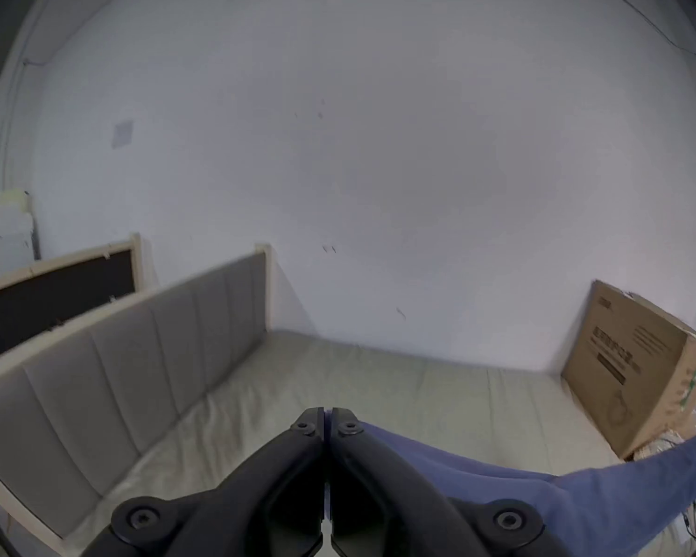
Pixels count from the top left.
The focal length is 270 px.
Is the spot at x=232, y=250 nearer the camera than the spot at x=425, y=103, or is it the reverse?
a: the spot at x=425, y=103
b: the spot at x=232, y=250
a: the spot at x=425, y=103
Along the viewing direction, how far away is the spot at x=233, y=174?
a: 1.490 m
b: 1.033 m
b: 1.033 m
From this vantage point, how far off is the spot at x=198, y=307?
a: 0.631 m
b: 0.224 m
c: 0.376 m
a: 0.631 m
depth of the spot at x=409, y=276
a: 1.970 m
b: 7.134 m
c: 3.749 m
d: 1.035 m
d: 1.035 m
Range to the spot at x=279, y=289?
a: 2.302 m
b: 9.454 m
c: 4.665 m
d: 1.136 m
d: 1.136 m
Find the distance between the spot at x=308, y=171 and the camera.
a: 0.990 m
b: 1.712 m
a: 0.990 m
